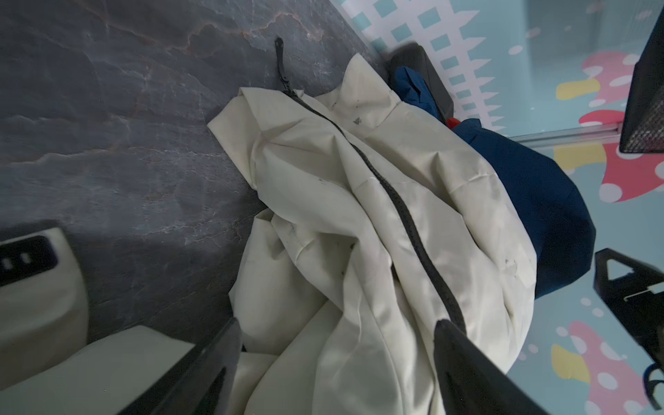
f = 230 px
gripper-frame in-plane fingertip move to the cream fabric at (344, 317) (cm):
right by 0.6 and down by 3.2
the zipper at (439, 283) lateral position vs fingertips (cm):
right by 6.6
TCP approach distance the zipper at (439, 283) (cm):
4.7
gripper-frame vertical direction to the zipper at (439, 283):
down
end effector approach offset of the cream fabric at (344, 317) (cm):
3.2
